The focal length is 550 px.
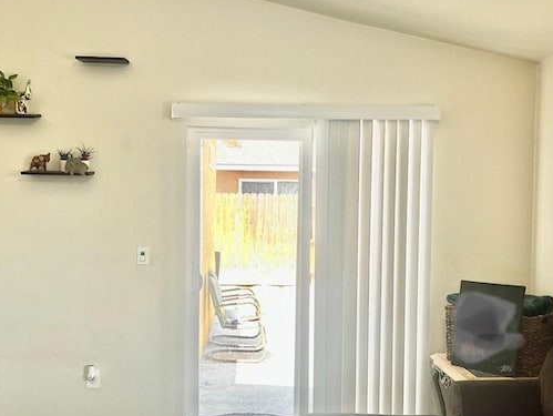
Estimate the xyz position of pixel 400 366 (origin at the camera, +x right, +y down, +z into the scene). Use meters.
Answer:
(0.74, 0.95, 3.27)

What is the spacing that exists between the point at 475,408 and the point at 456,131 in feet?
5.33

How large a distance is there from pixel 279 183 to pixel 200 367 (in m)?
1.23

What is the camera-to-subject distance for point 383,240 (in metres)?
3.26

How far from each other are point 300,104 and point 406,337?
4.98 feet

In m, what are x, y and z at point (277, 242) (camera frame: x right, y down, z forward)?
(0.01, 0.21, 3.37)

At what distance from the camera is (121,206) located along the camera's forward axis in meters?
3.31

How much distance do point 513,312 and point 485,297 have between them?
16 centimetres

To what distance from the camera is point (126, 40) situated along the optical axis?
330 cm

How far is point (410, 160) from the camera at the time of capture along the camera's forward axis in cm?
326

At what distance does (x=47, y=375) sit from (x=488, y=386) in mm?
2504

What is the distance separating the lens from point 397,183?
10.7 ft

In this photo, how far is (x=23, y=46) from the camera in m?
3.30

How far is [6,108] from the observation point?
10.6 feet

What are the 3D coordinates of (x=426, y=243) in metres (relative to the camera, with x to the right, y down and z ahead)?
(0.89, 0.21, 3.29)

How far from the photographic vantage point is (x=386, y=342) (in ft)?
10.7

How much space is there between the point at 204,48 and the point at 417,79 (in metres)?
1.27

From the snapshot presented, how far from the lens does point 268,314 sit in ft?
11.1
